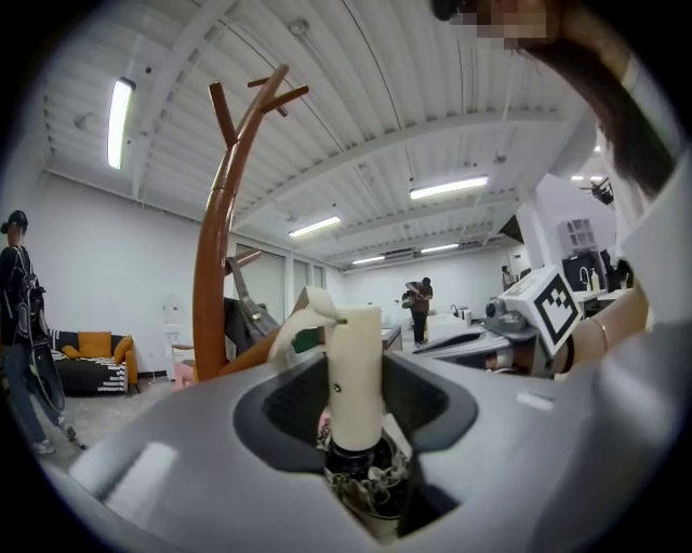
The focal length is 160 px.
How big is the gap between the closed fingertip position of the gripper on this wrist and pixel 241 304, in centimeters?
13.9

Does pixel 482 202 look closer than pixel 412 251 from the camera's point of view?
Yes

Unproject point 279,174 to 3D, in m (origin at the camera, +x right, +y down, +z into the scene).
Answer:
(-1.004, -1.429, 2.006)

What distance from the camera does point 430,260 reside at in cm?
485.4

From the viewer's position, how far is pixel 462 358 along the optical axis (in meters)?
0.130

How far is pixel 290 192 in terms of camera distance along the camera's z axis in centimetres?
216.9

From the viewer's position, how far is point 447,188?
1.980 m

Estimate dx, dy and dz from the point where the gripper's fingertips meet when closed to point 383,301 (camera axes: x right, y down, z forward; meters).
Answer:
(1.036, 0.815, 4.863)

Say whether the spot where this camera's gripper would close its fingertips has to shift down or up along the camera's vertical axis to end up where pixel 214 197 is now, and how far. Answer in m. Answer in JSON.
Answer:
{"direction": "up", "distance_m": 0.138}

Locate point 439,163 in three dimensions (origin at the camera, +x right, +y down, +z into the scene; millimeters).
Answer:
(1298, -1606, 1913)

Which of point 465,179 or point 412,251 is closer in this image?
point 465,179

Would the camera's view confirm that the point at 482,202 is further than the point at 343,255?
No

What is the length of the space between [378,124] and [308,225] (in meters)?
2.043

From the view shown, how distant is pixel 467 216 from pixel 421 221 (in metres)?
1.205

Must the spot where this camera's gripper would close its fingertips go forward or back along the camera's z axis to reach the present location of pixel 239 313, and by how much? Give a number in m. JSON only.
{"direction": "forward", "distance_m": 0.049}

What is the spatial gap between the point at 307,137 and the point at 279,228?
7.760ft

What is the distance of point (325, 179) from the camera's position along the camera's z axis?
2.237 meters

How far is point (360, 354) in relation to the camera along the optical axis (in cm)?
9.4

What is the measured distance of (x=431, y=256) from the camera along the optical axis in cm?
477.1

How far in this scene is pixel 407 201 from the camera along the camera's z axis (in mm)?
2898

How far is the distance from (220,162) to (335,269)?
415.7 centimetres

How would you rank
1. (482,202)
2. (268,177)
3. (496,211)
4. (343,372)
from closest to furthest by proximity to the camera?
1. (343,372)
2. (268,177)
3. (482,202)
4. (496,211)

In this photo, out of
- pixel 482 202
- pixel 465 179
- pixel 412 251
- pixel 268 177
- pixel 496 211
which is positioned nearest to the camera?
pixel 465 179

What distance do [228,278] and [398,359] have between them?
12.079ft

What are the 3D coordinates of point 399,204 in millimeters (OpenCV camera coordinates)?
(987, -1387, 3019)

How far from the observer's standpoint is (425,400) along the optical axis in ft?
0.210

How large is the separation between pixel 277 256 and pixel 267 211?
5.283ft
